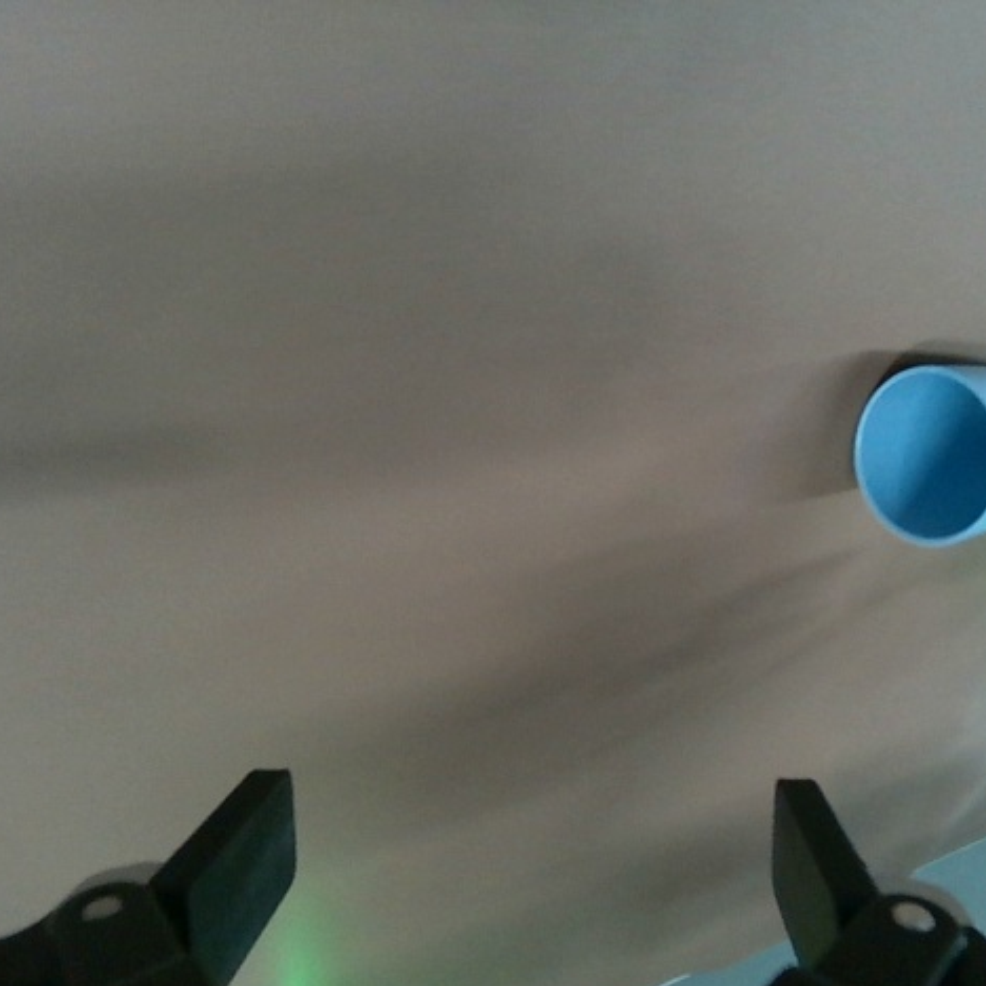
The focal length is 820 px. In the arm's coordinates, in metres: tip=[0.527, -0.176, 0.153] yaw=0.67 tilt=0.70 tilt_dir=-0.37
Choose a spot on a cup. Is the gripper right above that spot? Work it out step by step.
Cup: at (965, 447)
Going straight down, the gripper lands at: (370, 428)
Gap right in the image ≈ 0.274 m
Gap up in the image ≈ -0.074 m
Image right, in the arm's axes = (cos(yaw), sin(yaw)) = (cos(0.67), sin(0.67)) = (0.784, 0.621)
Image up, in the arm's axes = (-sin(yaw), cos(yaw)) = (-0.621, 0.784)
Move = gap right * image right + gap up * image up = 0.274 * (0.784, 0.621) + (-0.074) * (-0.621, 0.784) = (0.261, 0.112) m
New position = tip + move = (0.527, -0.176) + (0.261, 0.112) = (0.788, -0.064) m
Length of the move = sqrt(0.261^2 + 0.112^2) = 0.284 m
Lined up (within 0.02 m)? 0.284 >= 0.02, so no
